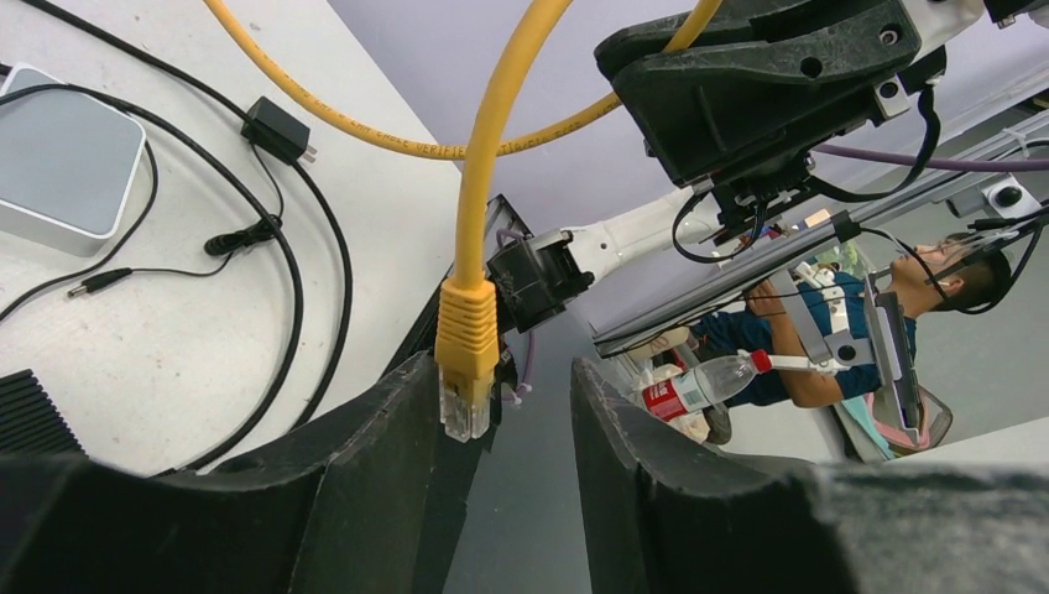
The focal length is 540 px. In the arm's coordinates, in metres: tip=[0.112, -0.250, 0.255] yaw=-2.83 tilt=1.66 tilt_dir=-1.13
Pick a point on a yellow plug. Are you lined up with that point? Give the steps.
Yellow plug: at (468, 328)
Going straight down, the gripper lands at: (97, 570)
Gap right in the picture ≈ -0.025 m, ignoring height (the point only appears right of the landing spot because of the viewpoint)
Gap up in the picture ≈ -0.013 m, ignoring height (the point only appears above the landing spot because of the viewpoint)
Picture right, in the arm's axes = (cos(yaw), sin(yaw)) = (cos(-2.83), sin(-2.83)) = (-0.952, -0.307)
Picture up, in the arm's axes = (-sin(yaw), cos(yaw)) = (0.307, -0.952)
Move = gap right * picture right + gap up * picture up = -0.025 * (-0.952, -0.307) + (-0.013) * (0.307, -0.952) = (0.020, 0.020) m
Target = tip + move = (0.112, -0.250) + (0.020, 0.020) = (0.132, -0.230) m
Length of the move = sqrt(0.020^2 + 0.020^2) = 0.028 m
Lined up (within 0.02 m)? 0.028 >= 0.02, so no
